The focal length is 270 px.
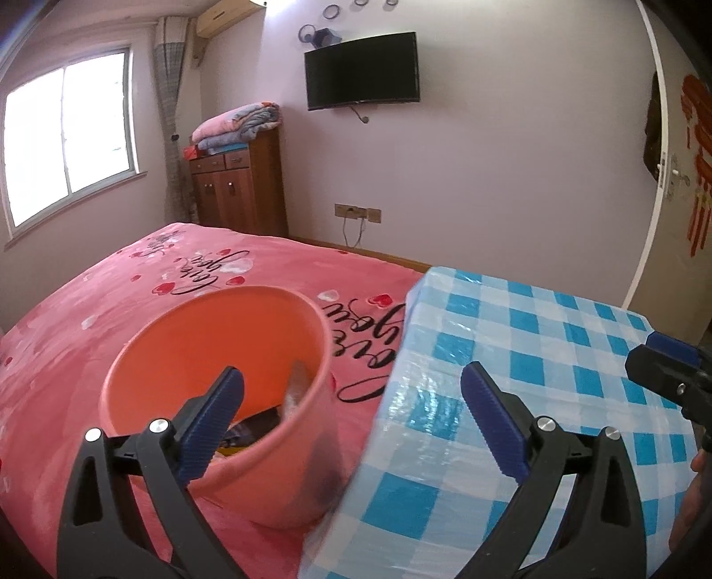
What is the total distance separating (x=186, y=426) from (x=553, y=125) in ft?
5.193

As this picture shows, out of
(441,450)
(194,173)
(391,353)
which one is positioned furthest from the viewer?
(194,173)

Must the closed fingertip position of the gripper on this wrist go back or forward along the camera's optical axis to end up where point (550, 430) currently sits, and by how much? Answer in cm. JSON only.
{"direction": "back", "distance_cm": 7.3}

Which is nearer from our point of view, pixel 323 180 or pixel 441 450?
pixel 441 450

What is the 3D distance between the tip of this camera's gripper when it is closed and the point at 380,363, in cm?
37.3

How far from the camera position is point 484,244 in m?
1.420

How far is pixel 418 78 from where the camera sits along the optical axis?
41.35 inches

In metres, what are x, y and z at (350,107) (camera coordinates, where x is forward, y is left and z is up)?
(1.392, 0.007, 1.116)

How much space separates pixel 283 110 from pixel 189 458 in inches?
82.74

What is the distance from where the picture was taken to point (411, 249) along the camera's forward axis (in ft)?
5.542

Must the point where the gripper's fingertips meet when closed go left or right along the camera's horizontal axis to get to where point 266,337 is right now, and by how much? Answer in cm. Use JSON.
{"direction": "left", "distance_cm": 9.4}

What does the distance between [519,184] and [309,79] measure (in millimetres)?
1377

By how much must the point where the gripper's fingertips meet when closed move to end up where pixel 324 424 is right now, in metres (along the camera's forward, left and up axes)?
(0.054, 0.020, -0.064)

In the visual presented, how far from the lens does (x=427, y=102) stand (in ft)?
3.824

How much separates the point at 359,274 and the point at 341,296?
0.371ft

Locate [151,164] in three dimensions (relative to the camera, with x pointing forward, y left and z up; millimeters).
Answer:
(1800, 1826, 1153)

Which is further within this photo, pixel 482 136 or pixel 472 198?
pixel 472 198

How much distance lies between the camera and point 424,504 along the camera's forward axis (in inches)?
7.24

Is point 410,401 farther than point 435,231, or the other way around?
point 435,231

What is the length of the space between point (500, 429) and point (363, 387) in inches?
15.41

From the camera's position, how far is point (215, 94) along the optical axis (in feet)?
5.933

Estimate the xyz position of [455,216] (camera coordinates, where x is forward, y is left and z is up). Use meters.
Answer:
(1.435, -0.590, 0.423)

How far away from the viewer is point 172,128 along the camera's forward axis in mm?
1756

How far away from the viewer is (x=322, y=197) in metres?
1.835

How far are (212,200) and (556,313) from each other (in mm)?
2379

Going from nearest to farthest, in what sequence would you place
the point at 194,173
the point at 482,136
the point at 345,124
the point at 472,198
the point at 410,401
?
1. the point at 410,401
2. the point at 482,136
3. the point at 472,198
4. the point at 345,124
5. the point at 194,173

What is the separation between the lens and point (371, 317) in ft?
1.958
